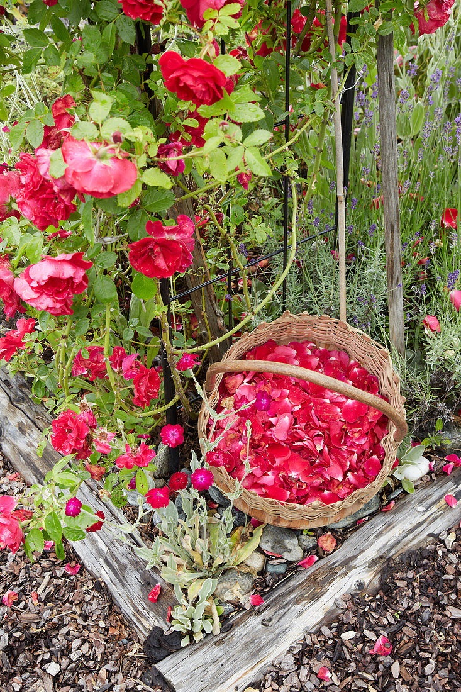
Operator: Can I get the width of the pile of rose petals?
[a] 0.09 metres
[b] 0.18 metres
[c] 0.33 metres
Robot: [c] 0.33 metres
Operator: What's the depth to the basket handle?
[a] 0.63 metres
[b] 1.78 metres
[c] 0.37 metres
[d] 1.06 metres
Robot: [d] 1.06 metres
